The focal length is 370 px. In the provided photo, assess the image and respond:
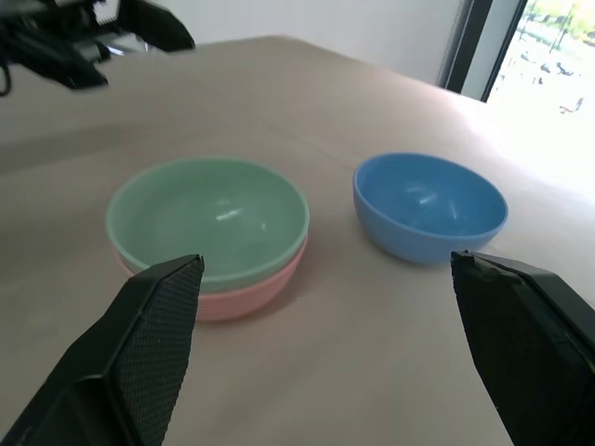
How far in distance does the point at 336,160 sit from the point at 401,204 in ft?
0.369

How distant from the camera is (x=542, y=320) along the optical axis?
65 millimetres

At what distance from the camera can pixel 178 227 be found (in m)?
0.293

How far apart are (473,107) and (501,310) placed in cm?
66.9

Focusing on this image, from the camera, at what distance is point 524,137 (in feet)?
1.803

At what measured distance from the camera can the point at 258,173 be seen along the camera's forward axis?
30.0 cm

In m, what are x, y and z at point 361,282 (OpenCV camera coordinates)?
(0.055, 0.047, 0.294)

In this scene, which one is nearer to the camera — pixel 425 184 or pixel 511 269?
pixel 511 269

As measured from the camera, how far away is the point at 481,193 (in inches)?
13.36

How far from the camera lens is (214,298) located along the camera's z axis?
0.738 feet

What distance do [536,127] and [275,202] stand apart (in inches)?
20.45

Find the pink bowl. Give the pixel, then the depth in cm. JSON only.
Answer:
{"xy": [251, 295], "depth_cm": 23.4}

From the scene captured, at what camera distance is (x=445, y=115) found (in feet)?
1.959

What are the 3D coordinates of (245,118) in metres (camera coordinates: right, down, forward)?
(-0.065, -0.145, 0.509)

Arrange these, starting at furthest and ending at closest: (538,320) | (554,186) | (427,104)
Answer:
(427,104) > (554,186) > (538,320)

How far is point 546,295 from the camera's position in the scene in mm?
68

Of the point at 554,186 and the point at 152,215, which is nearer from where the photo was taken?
the point at 152,215

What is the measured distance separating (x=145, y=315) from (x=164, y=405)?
0.81 inches
